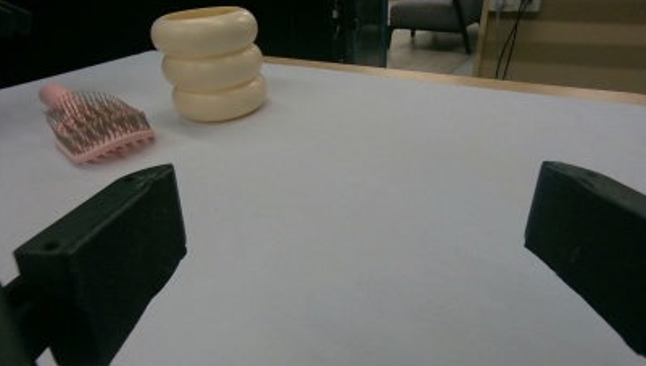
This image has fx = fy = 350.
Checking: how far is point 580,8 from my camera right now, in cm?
Estimated at 114.9 centimetres.
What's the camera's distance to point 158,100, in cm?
It's 45.4 centimetres away.
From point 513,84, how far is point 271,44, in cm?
Just about 116.1 centimetres.
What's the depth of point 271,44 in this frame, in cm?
About 142.7 centimetres from the camera.
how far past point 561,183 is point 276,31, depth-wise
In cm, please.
Looks like 134.3 centimetres.
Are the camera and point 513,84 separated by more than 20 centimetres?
Yes.
